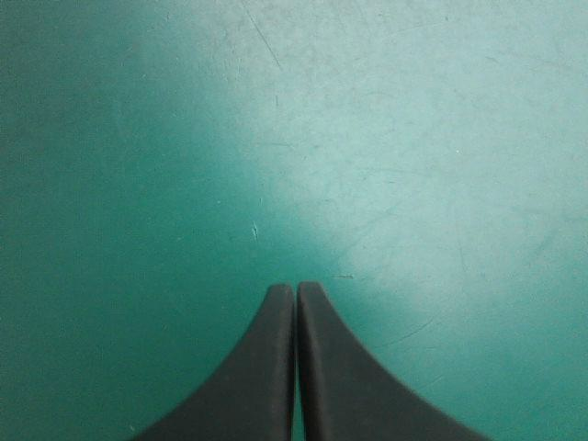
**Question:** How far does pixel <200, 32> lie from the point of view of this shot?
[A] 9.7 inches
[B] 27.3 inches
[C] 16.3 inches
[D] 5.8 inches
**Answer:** [A]

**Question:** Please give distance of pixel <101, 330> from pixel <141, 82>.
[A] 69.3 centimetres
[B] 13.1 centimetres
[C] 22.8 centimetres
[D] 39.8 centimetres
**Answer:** [B]

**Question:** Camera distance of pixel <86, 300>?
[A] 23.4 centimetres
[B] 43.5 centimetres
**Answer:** [A]

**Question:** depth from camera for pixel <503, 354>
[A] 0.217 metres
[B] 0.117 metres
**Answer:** [A]

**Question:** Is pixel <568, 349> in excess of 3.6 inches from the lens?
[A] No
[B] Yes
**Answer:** [B]

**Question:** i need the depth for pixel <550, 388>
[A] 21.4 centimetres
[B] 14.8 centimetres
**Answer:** [A]

